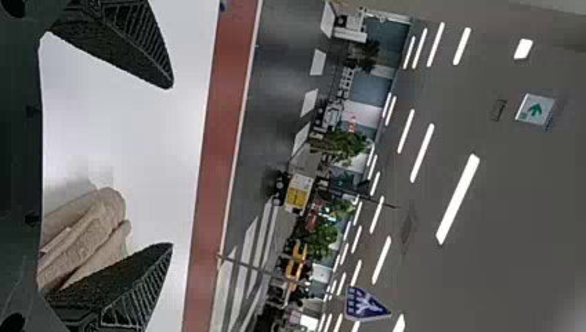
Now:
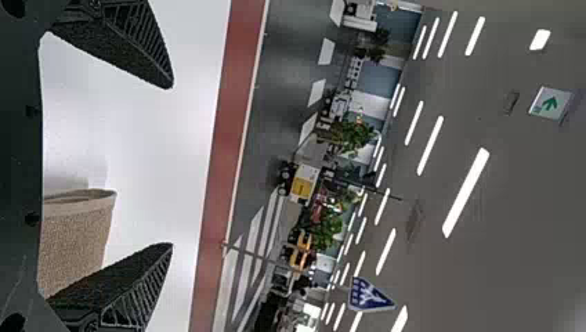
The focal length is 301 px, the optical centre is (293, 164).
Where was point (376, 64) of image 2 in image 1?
[367, 74]
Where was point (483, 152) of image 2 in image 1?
[473, 158]
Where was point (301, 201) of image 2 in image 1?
[296, 210]
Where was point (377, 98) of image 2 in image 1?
[369, 107]
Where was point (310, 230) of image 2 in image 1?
[305, 240]
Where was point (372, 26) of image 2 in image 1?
[362, 38]
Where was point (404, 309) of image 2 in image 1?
[401, 317]
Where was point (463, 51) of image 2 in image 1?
[451, 61]
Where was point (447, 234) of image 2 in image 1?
[441, 240]
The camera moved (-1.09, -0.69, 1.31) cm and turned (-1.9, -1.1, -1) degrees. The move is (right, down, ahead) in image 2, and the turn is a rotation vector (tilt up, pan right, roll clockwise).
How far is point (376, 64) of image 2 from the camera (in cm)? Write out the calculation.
Match in image 1: (367, 74)
Lens distortion: small
Without the rotation = (367, 74) rotated by (1.9, 1.1, 1) degrees = (376, 64)
Parallax in x = 376 - 376 = 0 px, too small to triangulate
Estimated depth ≈ 1415.1 cm
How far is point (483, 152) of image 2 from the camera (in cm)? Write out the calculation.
Match in image 1: (473, 158)
Lens distortion: small
Without the rotation = (473, 158) rotated by (1.9, 1.1, 1) degrees = (481, 151)
Parallax in x = 481 - 483 = -2 px, too small to triangulate
Estimated depth ≈ 363.2 cm
